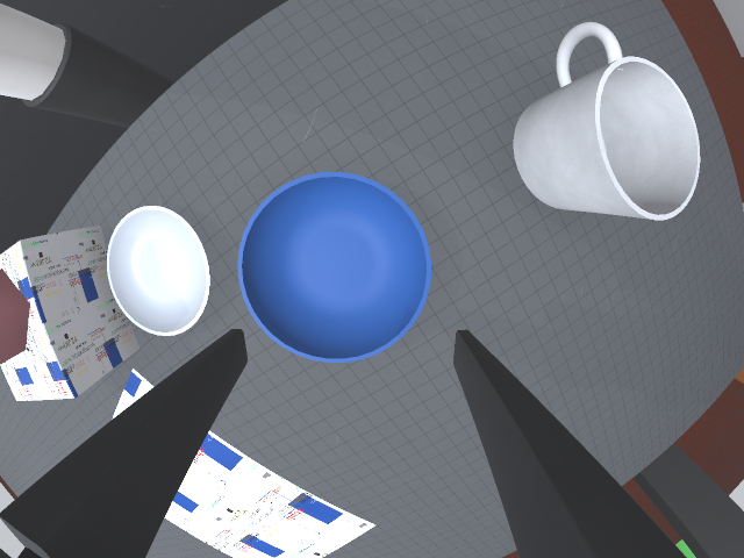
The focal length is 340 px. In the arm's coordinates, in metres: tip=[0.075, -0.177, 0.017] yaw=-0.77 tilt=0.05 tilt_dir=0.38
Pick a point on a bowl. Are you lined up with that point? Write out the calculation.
Bowl: pixel (334, 266)
Where the gripper would land: (356, 281)
Offset right in the image ≈ -0.015 m
Offset up in the image ≈ 0.011 m
Image right, in the arm's axes = (cos(yaw), sin(yaw)) = (cos(-0.77), sin(-0.77)) = (0.718, -0.696)
Image up, in the arm's axes = (-sin(yaw), cos(yaw)) = (0.696, 0.718)
Move = offset right × image right + offset up × image up = -0.015 × (0.718, -0.696) + 0.011 × (0.696, 0.718) = (-0.003, 0.018) m
New position = tip + move = (0.075, -0.177) + (-0.003, 0.018) = (0.072, -0.159) m
Length of the move = √((-0.003)² + 0.018²) = 0.018 m
Lined up (within 0.02 m)? 0.018 < 0.02, so yes
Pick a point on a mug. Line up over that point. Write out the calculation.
Mug: pixel (630, 130)
Where the gripper would land: (356, 281)
Offset right in the image ≈ 0.198 m
Offset up in the image ≈ 0.117 m
Image right, in the arm's axes = (cos(yaw), sin(yaw)) = (cos(-0.77), sin(-0.77)) = (0.718, -0.696)
Image up, in the arm's axes = (-sin(yaw), cos(yaw)) = (0.696, 0.718)
Move = offset right × image right + offset up × image up = 0.198 × (0.718, -0.696) + 0.117 × (0.696, 0.718) = (0.224, -0.054) m
New position = tip + move = (0.075, -0.177) + (0.224, -0.054) = (0.299, -0.231) m
Length of the move = √(0.224² + (-0.054)²) = 0.230 m
Lined up already (within 0.02 m)? 0.230 ≥ 0.02, so no
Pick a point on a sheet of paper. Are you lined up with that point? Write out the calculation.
Sheet of paper: pixel (250, 503)
Where the gripper would land: (356, 281)
Offset right in the image ≈ -0.121 m
Offset up in the image ≈ -0.247 m
Image right, in the arm's axes = (cos(yaw), sin(yaw)) = (cos(-0.77), sin(-0.77)) = (0.718, -0.696)
Image up, in the arm's axes = (-sin(yaw), cos(yaw)) = (0.696, 0.718)
Move = offset right × image right + offset up × image up = -0.121 × (0.718, -0.696) + (-0.247) × (0.696, 0.718) = (-0.259, -0.093) m
New position = tip + move = (0.075, -0.177) + (-0.259, -0.093) = (-0.184, -0.270) m
Length of the move = √((-0.259)² + (-0.093)²) = 0.275 m
Lined up (within 0.02 m)? 0.275 ≥ 0.02, so no
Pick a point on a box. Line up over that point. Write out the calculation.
Box: pixel (65, 315)
Where the gripper would land: (356, 281)
Offset right in the image ≈ -0.209 m
Offset up in the image ≈ -0.007 m
Image right, in the arm's axes = (cos(yaw), sin(yaw)) = (cos(-0.77), sin(-0.77)) = (0.718, -0.696)
Image up, in the arm's axes = (-sin(yaw), cos(yaw)) = (0.696, 0.718)
Move = offset right × image right + offset up × image up = -0.209 × (0.718, -0.696) + (-0.007) × (0.696, 0.718) = (-0.155, 0.140) m
New position = tip + move = (0.075, -0.177) + (-0.155, 0.140) = (-0.080, -0.037) m
Length of the move = √((-0.155)² + 0.140²) = 0.209 m
Lined up already (within 0.02 m)? 0.209 ≥ 0.02, so no
